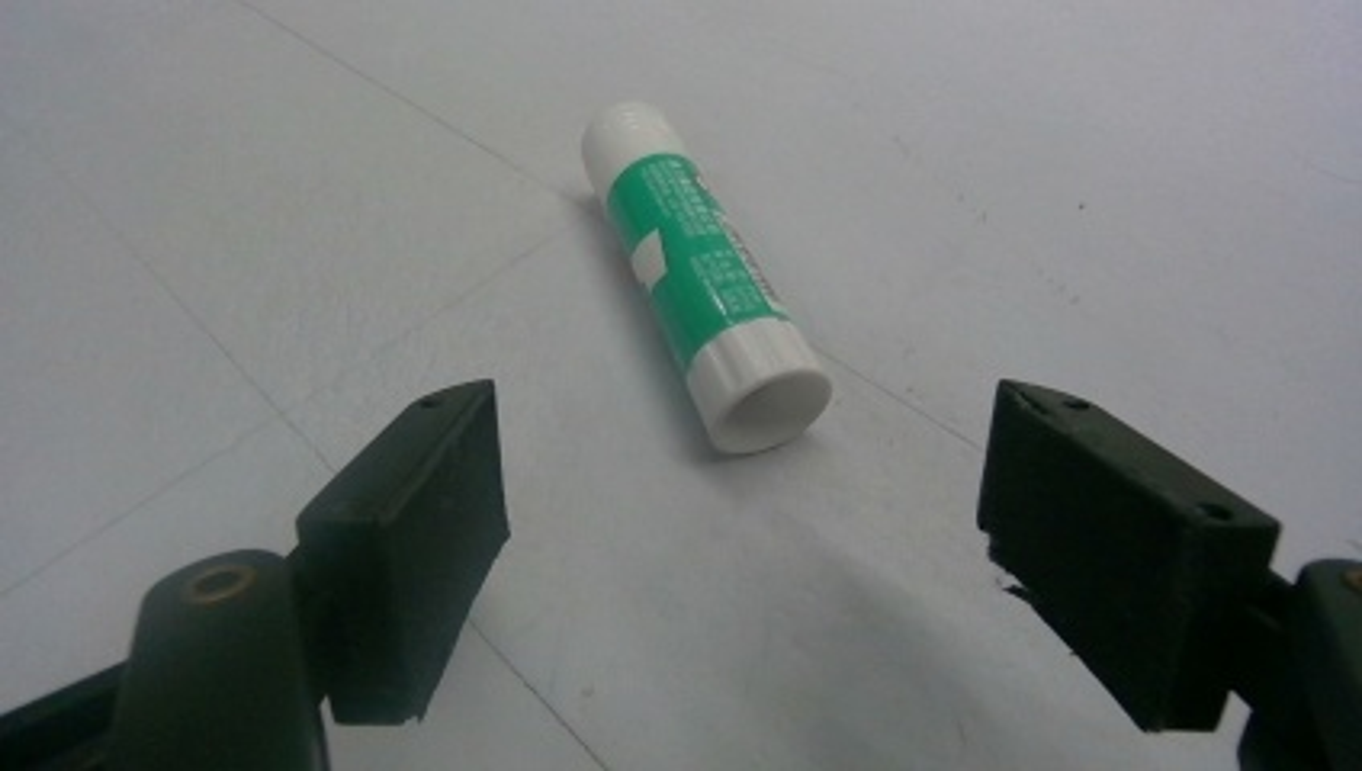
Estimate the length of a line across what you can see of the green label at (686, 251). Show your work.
Physical size ≈ 2.1 cm
Edge pixels: (642, 275), (730, 229)
Apparent size = sqrt((730 - 642)^2 + (275 - 229)^2) = 99 px
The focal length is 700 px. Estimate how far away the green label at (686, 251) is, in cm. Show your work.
Distance = focal length * physical size / apparent size = 700 * 2.1 / 99 = 14.8 cm
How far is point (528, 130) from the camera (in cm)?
21.8
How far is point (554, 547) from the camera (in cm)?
13.4
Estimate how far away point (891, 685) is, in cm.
11.9
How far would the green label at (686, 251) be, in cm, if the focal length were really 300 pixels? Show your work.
Distance = focal length * physical size / apparent size = 300 * 2.1 / 99 = 6.4 cm
